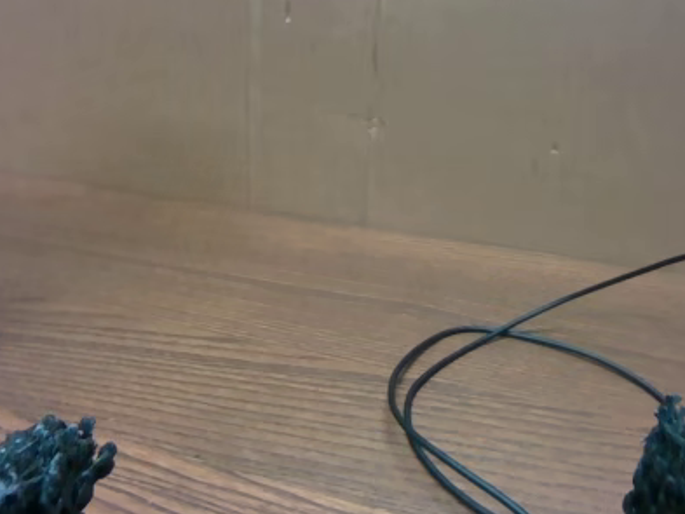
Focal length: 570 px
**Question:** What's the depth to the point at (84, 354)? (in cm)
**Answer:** 43.0

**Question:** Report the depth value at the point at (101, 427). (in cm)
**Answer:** 36.4

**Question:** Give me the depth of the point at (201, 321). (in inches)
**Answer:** 18.7

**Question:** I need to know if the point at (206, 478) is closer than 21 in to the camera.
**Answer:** Yes

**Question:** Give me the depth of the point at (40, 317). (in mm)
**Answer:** 472

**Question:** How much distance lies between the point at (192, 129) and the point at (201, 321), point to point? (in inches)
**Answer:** 11.9

